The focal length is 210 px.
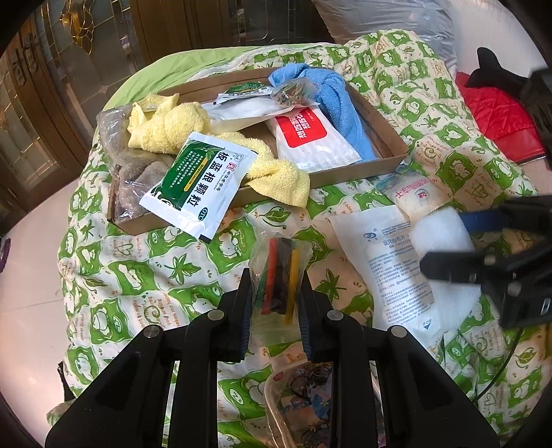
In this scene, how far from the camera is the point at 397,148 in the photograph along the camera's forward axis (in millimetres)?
198

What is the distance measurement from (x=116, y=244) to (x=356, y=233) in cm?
21.8

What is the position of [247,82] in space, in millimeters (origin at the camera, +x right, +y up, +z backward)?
(-36, 200, -248)

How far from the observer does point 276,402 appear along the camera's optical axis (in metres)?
0.093

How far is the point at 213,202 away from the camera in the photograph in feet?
0.477

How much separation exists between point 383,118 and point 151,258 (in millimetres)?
283

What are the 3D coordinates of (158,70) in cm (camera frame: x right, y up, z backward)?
(-21.0, 28.5, -27.0)

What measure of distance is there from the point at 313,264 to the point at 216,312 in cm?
10.1

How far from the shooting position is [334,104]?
0.683ft

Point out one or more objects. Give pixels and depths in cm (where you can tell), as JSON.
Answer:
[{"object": "patterned clear pouch", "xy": [304, 397]}, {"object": "green-and-white sachet", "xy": [199, 183], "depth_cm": 14.8}, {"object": "blue towel", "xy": [337, 100], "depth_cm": 20.7}, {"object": "yellow towel", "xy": [169, 123], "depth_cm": 16.0}, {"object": "red-and-white packet", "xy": [309, 138], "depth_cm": 18.4}, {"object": "cardboard tray", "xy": [385, 127], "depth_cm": 20.5}]

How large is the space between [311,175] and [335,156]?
0.108 feet

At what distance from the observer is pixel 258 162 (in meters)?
0.159

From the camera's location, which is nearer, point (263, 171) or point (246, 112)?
point (263, 171)

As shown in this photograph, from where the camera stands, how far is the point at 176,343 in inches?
2.55

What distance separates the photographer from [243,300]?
87 mm

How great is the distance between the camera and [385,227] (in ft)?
0.569

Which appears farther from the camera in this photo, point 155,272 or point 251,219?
point 251,219
